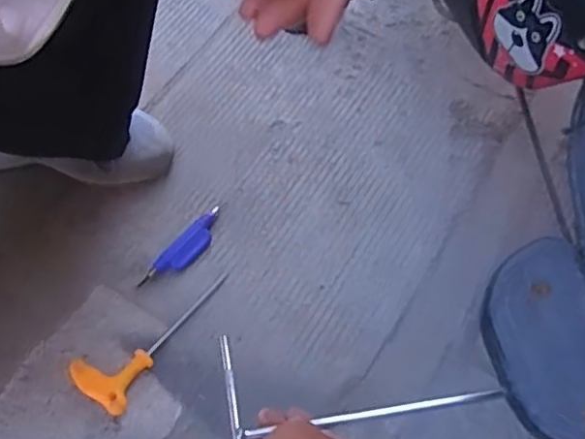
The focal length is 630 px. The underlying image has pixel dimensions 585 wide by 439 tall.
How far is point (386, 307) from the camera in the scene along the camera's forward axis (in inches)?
24.28

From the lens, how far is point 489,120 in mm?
728

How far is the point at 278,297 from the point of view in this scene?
0.618m

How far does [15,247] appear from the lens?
638mm

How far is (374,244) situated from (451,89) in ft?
0.744

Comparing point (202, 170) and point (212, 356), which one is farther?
point (202, 170)

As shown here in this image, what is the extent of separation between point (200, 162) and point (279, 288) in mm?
168

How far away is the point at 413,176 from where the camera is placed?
689 mm

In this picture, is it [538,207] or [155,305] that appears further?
[538,207]

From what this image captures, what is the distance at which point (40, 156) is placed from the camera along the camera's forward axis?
61.4cm

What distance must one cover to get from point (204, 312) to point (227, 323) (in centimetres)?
2.4

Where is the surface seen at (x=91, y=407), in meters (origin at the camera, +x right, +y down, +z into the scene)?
(-0.184, 0.172, 0.561)

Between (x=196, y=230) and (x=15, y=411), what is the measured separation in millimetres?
239

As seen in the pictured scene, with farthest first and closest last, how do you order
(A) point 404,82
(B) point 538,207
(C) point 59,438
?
(A) point 404,82 > (B) point 538,207 > (C) point 59,438

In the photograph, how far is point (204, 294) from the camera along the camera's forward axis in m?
0.616

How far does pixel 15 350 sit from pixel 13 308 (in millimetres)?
44

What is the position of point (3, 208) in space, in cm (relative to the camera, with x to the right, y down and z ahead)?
(-31.0, -1.2, 65.8)

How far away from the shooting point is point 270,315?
23.99 inches

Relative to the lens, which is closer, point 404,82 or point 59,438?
point 59,438

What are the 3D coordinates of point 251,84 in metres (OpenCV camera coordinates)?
(-0.049, -0.158, 0.746)

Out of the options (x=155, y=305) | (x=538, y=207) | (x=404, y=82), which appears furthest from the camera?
(x=404, y=82)

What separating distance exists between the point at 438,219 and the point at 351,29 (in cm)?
27.4

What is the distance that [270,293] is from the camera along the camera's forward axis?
620mm
